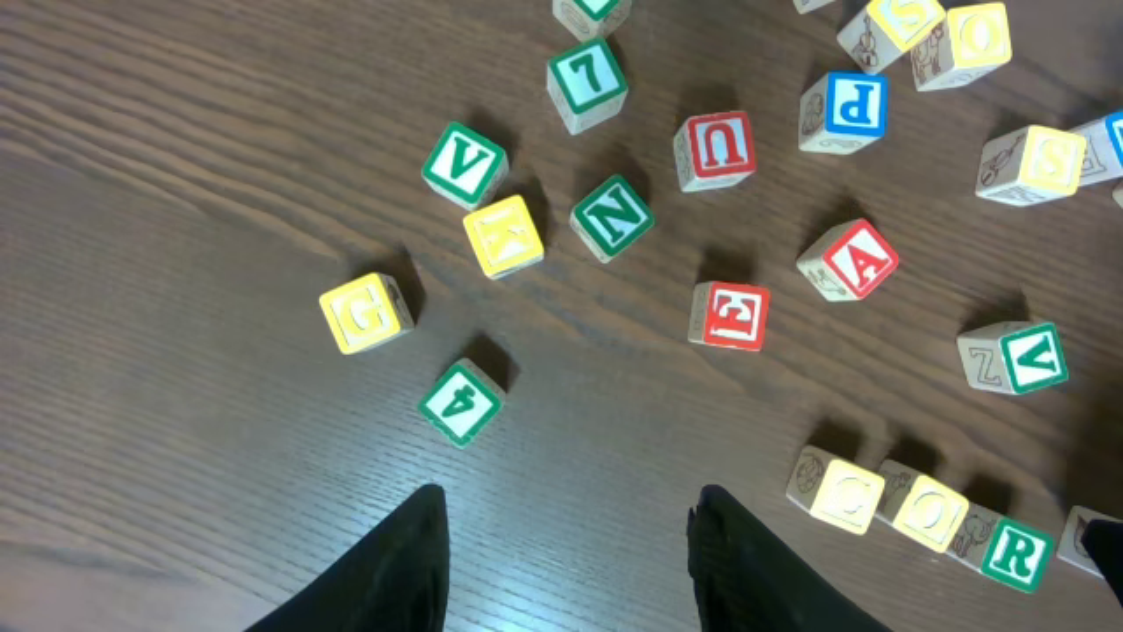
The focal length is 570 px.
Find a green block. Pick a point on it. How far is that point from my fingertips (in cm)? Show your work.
Where the fingertips would meet: at (559, 518), depth ≈ 9.5 cm
Green block: at (1015, 562), depth ≈ 27.6 cm
Ahead = object depth - fingertip depth = 27.6 - 9.5 = 18.1 cm
Right of the fingertips ≈ 22.0 cm
Down from the fingertips ≈ 8.7 cm
Distance = √(ahead² + right² + down²) = √(18.1² + 22.0² + 8.7²) = 29.8 cm
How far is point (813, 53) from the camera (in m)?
0.304
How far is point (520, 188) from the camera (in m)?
0.298
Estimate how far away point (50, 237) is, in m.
0.289
